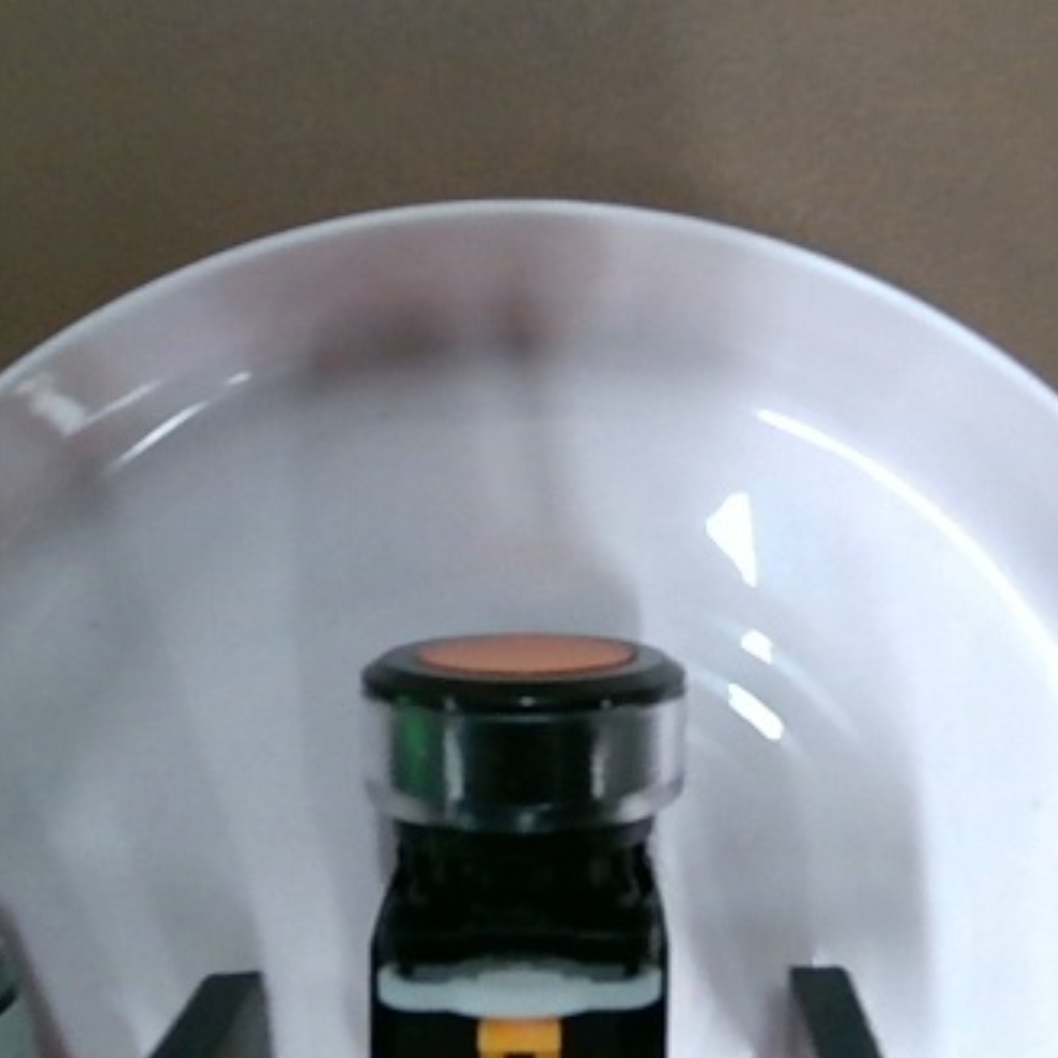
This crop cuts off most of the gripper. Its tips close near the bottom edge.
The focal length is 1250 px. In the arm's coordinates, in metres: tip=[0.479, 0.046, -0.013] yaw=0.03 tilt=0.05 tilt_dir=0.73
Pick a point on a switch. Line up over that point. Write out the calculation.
Switch: pixel (520, 988)
Where the gripper would land: (525, 1020)
Offset right in the image ≈ 0.002 m
Offset up in the image ≈ 0.023 m
Image right, in the arm's axes = (cos(yaw), sin(yaw)) = (cos(0.03), sin(0.03)) = (1.000, 0.030)
Image up, in the arm's axes = (-sin(yaw), cos(yaw)) = (-0.030, 1.000)
Move = offset right · image right + offset up · image up = 0.002 · (1.000, 0.030) + 0.023 · (-0.030, 1.000) = (0.001, 0.023) m
New position = tip + move = (0.479, 0.046) + (0.001, 0.023) = (0.480, 0.069) m
Length of the move = √(0.001² + 0.023²) = 0.023 m
Lined up before the move (within 0.02 m)? 0.023 ≥ 0.02, so no
